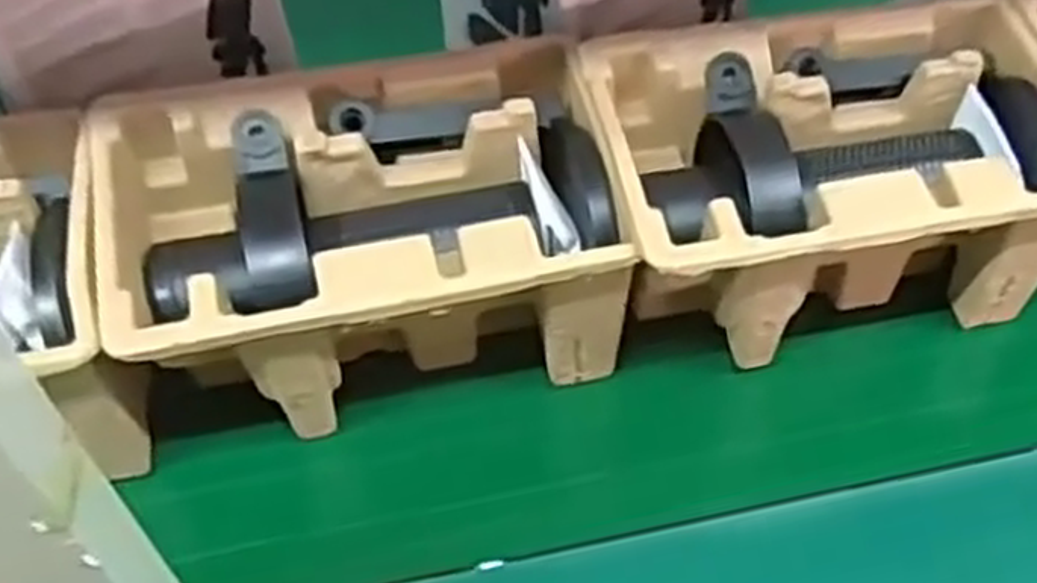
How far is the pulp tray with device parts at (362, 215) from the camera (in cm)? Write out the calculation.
Edge pixels: (94, 252), (637, 252)
True size ≈ 25.7 cm
Size in the image = 637 - 94 = 543 px
Focal length ≈ 1140 px
Depth = focal length × true size / size in the image = 1140 × 25.7 / 543 = 54.0 cm
